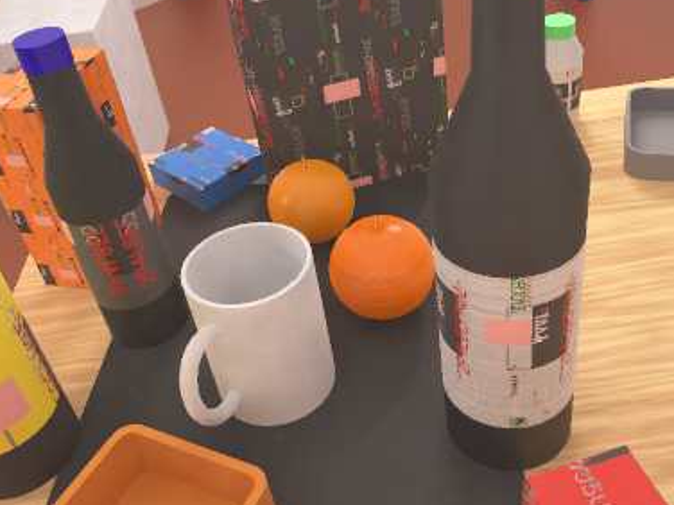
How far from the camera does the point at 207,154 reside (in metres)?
0.725

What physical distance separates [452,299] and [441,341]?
0.047 metres

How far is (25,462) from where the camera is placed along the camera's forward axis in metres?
0.470

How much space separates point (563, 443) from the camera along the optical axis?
0.449 m

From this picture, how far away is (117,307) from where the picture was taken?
542 millimetres

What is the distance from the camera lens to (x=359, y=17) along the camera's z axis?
59.7cm

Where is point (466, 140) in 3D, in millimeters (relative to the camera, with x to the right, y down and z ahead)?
(57, -49, 330)

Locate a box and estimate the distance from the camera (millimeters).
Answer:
(341, 34), 602 millimeters

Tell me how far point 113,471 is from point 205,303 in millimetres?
115

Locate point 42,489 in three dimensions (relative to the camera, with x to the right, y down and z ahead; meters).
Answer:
(-0.183, 0.147, 0.484)

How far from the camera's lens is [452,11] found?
2805 mm

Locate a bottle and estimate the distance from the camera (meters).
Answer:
(101, 199), 0.486 meters

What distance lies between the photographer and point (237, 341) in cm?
44.8

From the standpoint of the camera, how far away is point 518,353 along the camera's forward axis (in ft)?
1.256
